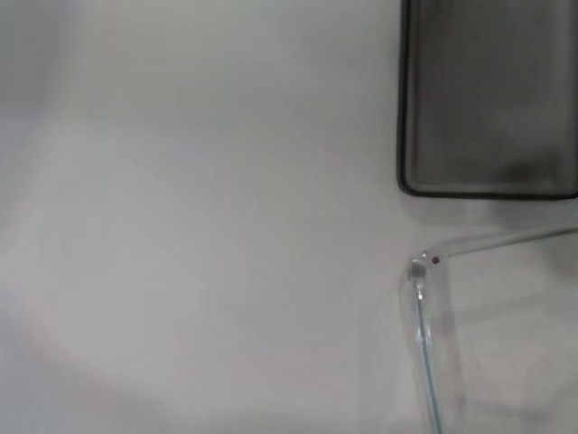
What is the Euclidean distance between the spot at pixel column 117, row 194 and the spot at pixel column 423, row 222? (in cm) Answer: 13.0
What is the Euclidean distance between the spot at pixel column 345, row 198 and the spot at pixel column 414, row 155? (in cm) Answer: 3.4
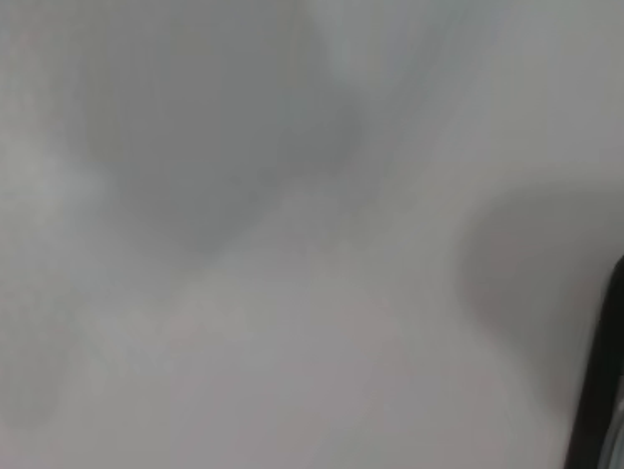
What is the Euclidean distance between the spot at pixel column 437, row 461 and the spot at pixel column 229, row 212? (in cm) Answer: 7.1
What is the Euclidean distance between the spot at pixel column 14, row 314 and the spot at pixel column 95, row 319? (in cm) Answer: 1.5
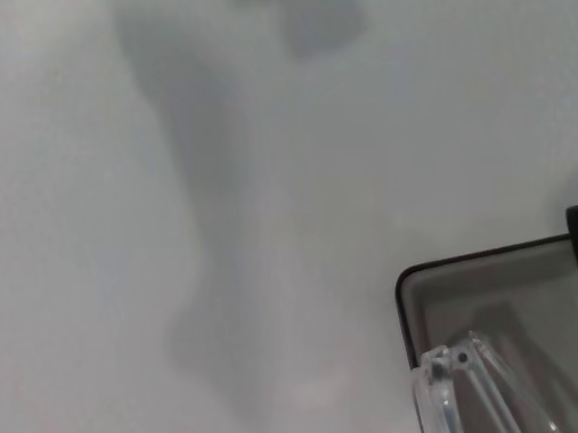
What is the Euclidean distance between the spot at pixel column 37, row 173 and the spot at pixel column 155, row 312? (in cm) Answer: 7.1
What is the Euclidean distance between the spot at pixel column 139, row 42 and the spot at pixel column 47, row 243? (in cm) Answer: 8.5
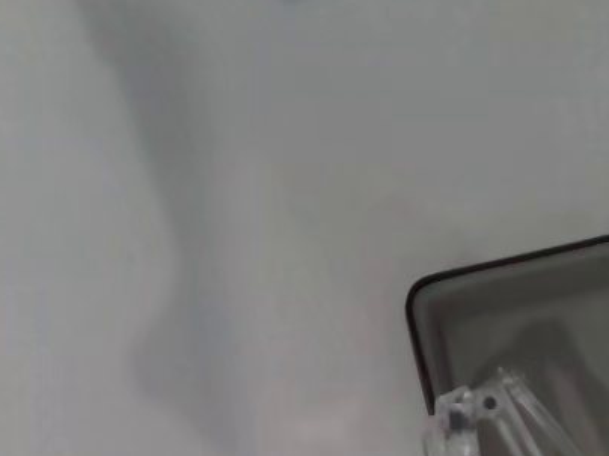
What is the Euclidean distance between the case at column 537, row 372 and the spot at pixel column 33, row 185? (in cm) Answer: 15.4
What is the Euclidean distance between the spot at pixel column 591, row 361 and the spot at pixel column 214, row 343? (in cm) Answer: 10.4
